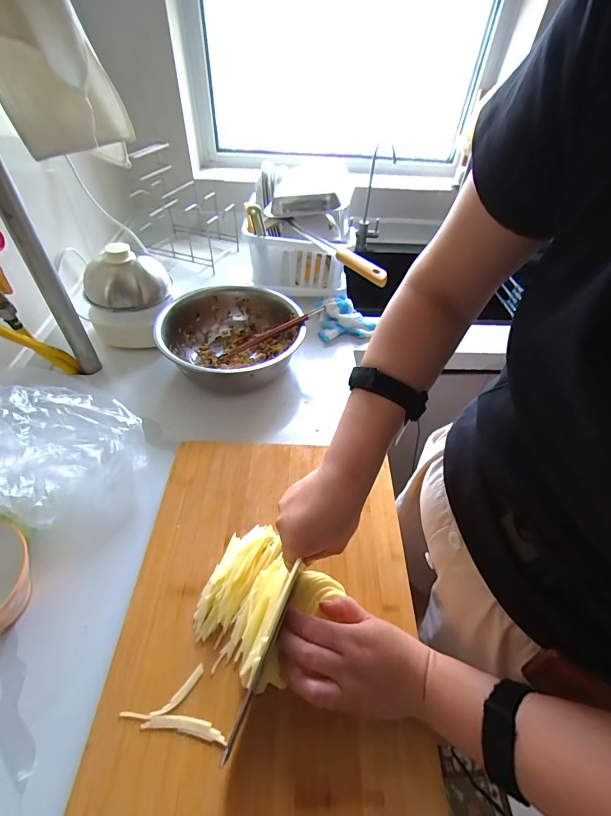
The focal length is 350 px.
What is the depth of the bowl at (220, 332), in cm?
67.0
